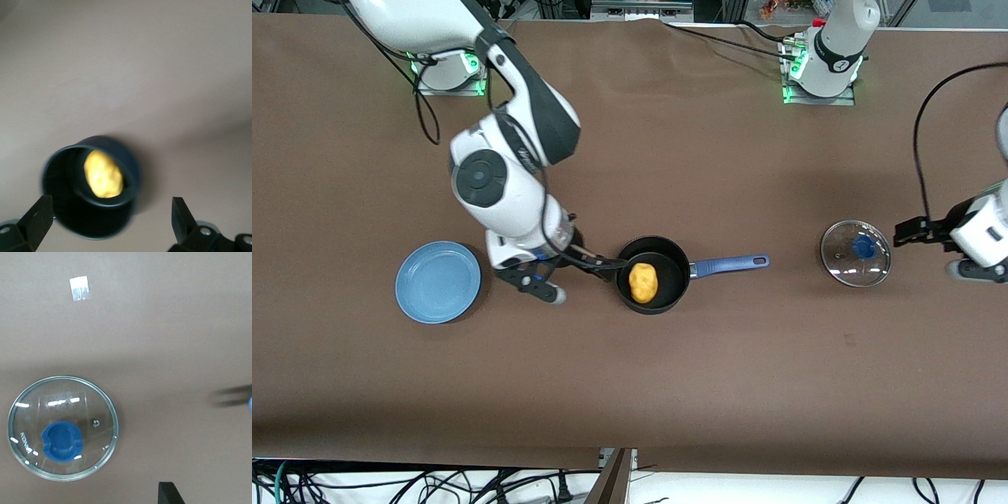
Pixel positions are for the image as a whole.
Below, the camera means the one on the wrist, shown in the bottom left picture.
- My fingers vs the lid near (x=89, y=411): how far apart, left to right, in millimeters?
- right by 7 mm
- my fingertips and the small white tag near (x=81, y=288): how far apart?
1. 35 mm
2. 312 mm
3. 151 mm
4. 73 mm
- 2
